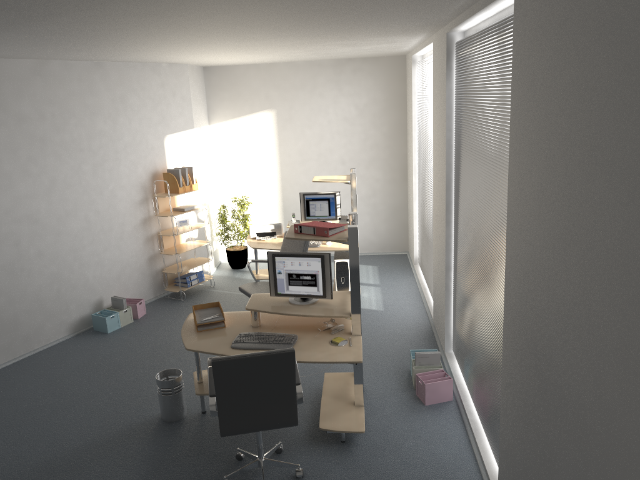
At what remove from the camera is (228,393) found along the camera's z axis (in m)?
3.31

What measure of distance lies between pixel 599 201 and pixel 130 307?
5762 mm

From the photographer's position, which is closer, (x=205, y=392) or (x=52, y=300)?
(x=205, y=392)

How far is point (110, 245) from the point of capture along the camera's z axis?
6627mm

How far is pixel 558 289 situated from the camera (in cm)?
220

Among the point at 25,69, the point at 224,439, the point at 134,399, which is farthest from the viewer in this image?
the point at 25,69

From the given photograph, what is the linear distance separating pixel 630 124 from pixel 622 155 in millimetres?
98

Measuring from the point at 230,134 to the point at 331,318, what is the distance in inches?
194

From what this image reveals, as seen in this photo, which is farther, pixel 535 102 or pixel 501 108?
pixel 501 108

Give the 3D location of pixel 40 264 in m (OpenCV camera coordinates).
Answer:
(-2.96, 0.26, 5.87)

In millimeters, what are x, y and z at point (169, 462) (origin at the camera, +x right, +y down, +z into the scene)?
(-1074, 1592, 3961)

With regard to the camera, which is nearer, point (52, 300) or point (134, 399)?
point (134, 399)

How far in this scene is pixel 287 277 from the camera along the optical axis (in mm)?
4384

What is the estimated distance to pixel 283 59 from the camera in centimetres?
749

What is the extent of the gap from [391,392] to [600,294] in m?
3.15

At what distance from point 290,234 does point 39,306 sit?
131 inches

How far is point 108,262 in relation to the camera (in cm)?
663

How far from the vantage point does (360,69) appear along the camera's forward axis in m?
8.12

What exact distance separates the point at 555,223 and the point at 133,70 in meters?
5.87

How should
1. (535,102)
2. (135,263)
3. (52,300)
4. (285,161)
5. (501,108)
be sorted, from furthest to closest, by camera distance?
(285,161)
(135,263)
(52,300)
(501,108)
(535,102)

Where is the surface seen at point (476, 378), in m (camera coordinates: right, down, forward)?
(1.18, 1.05, 4.19)

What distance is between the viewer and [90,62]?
6195mm

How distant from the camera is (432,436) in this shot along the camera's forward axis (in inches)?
161
